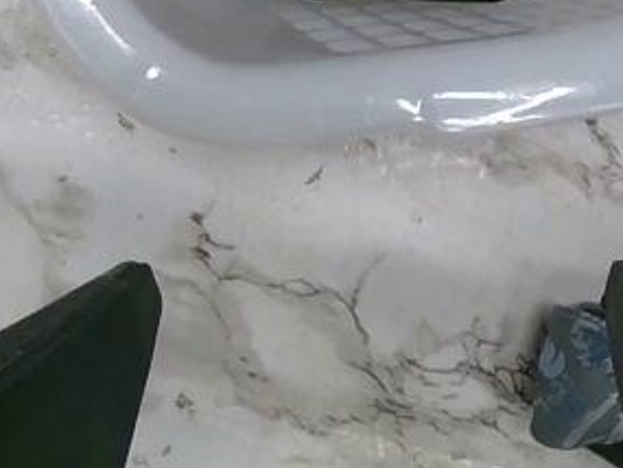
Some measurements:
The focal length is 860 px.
What is the depth value of the spot at pixel 5,20?
(1) 7cm
(2) 23cm
(3) 11cm
(4) 16cm
(2)
Is the white basket @ 370,92 nearer to the camera than the spot at pixel 534,364, or the other way round?
(1) the spot at pixel 534,364
(2) the white basket @ 370,92
(2)
the depth at the spot at pixel 521,221?
(1) 57cm
(2) 40cm
(3) 19cm
(4) 27cm
(4)
Looking at this photo, what's the depth of the spot at pixel 440,322?
(1) 15cm
(2) 8cm
(3) 27cm
(4) 49cm
(3)
Could you estimate how far the spot at pixel 208,326 is from the camera?
(1) 26cm
(2) 55cm
(3) 117cm
(4) 250cm
(1)
